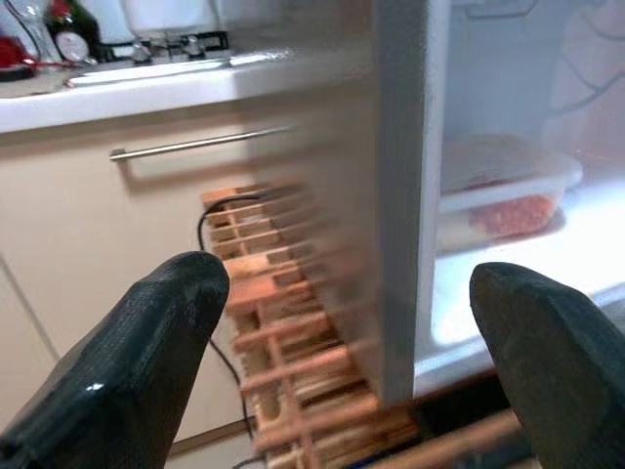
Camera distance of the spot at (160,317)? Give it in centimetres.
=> Approximately 6.8 centimetres
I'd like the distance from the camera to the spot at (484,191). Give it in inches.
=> Approximately 13.1 inches
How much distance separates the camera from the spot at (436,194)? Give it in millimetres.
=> Approximately 192 millimetres
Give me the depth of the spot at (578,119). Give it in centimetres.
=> Approximately 47.6 centimetres
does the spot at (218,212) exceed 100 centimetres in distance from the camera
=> No
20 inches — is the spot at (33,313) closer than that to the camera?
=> No
